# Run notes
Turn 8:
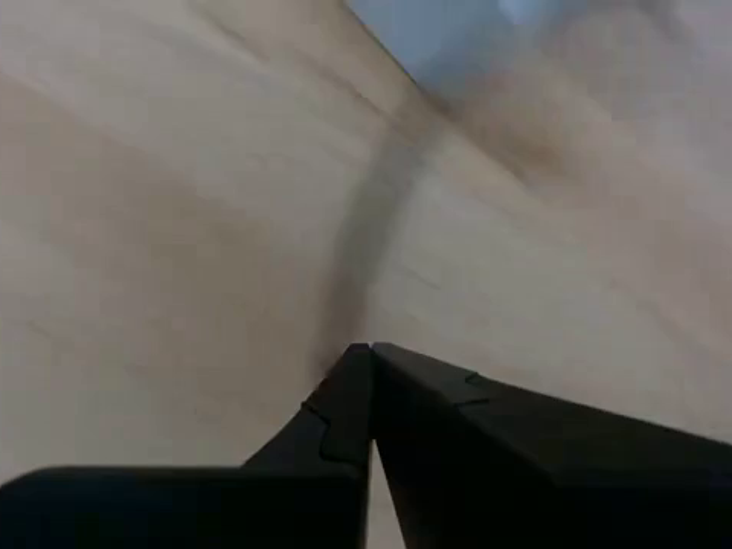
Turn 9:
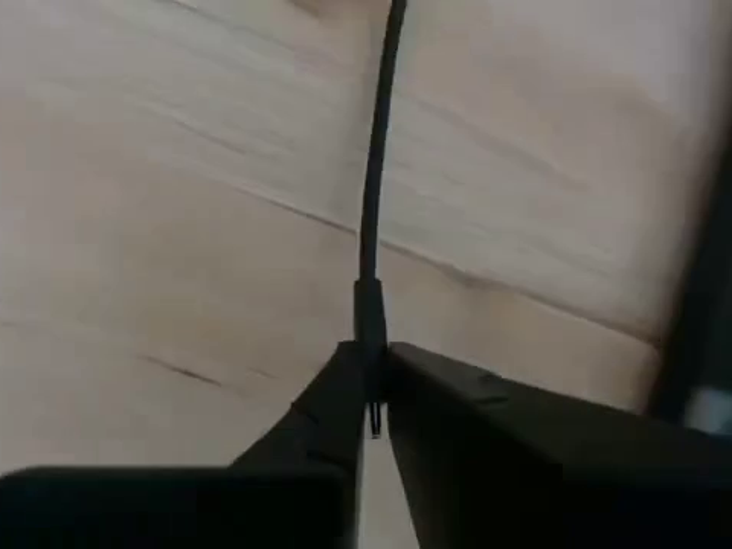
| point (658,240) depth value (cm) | 18.4 |
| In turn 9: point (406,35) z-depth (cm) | 14.5 |
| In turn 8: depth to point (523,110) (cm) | 15.2 |
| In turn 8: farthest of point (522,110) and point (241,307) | point (522,110) |
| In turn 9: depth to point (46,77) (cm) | 10.9 |
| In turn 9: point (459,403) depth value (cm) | 7.4 |
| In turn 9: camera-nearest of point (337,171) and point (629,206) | point (337,171) |
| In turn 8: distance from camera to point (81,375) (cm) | 11.3 |
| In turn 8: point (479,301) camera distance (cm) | 14.8 |
